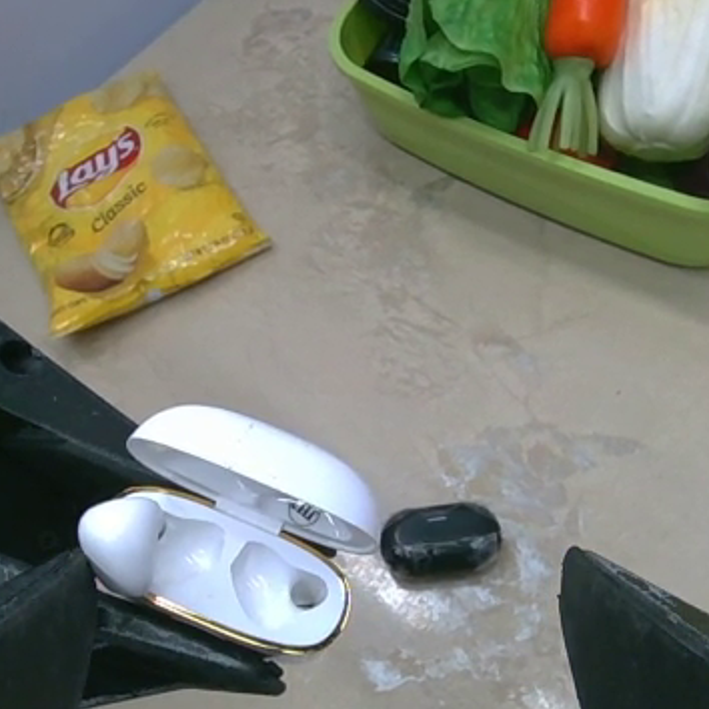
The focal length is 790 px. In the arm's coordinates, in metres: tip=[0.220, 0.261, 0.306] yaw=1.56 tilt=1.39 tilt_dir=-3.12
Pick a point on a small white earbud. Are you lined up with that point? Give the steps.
Small white earbud: pixel (123, 529)
Going straight down, the gripper lands at: (338, 583)
Gap right in the picture ≈ -0.036 m
Gap up in the picture ≈ 0.006 m
Picture right, in the arm's axes = (cos(yaw), sin(yaw)) = (cos(1.56), sin(1.56)) = (0.011, 1.000)
Picture up, in the arm's axes = (-sin(yaw), cos(yaw)) = (-1.000, 0.011)
Move = gap right × picture right + gap up × picture up = -0.036 × (0.011, 1.000) + 0.006 × (-1.000, 0.011) = (-0.006, -0.036) m
New position = tip + move = (0.220, 0.261) + (-0.006, -0.036) = (0.214, 0.225) m
Distance to move = √((-0.006)² + (-0.036)²) = 0.036 m
Lined up (within 0.02 m)? 0.036 ≥ 0.02, so no
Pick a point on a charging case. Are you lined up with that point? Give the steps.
Charging case: pixel (265, 499)
Going straight down, the gripper lands at: (338, 583)
Gap right in the picture ≈ -0.011 m
Gap up in the picture ≈ 0.013 m
Picture right, in the arm's axes = (cos(yaw), sin(yaw)) = (cos(1.56), sin(1.56)) = (0.011, 1.000)
Picture up, in the arm's axes = (-sin(yaw), cos(yaw)) = (-1.000, 0.011)
Move = gap right × picture right + gap up × picture up = -0.011 × (0.011, 1.000) + 0.013 × (-1.000, 0.011) = (-0.013, -0.011) m
New position = tip + move = (0.220, 0.261) + (-0.013, -0.011) = (0.207, 0.250) m
Distance to move = √((-0.013)² + (-0.011)²) = 0.017 m
Lined up (within 0.02 m)? 0.017 < 0.02, so yes
